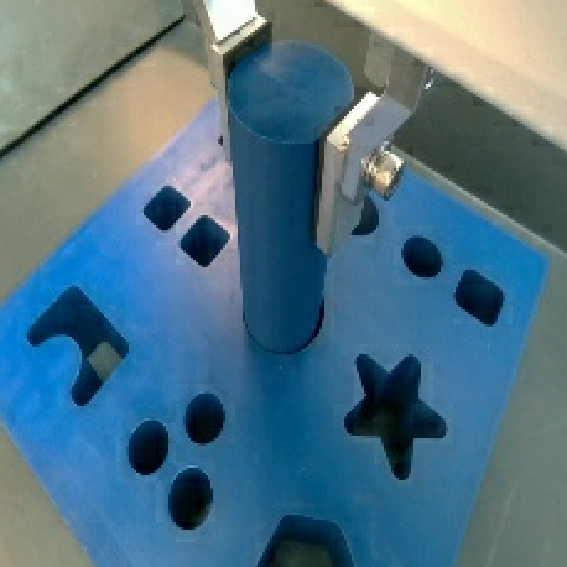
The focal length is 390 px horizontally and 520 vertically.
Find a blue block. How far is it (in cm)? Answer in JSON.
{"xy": [201, 451], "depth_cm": 16.9}
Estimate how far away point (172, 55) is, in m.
0.394
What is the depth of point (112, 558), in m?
0.151
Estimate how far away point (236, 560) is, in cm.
15.0
